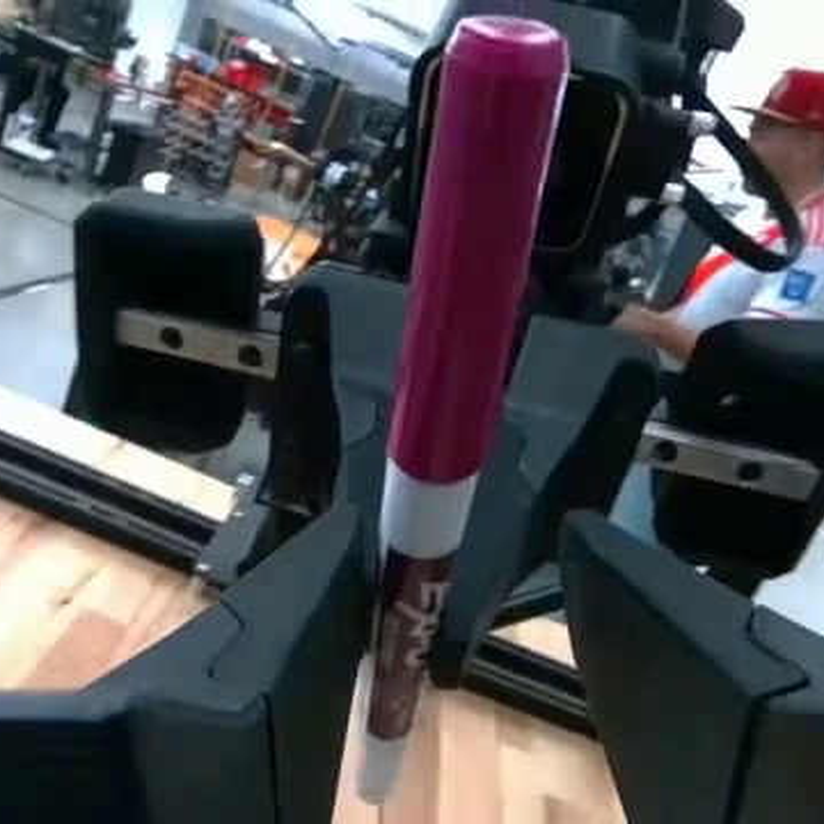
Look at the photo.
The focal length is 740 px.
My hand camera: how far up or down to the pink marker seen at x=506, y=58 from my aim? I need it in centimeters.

up 6.3 centimetres

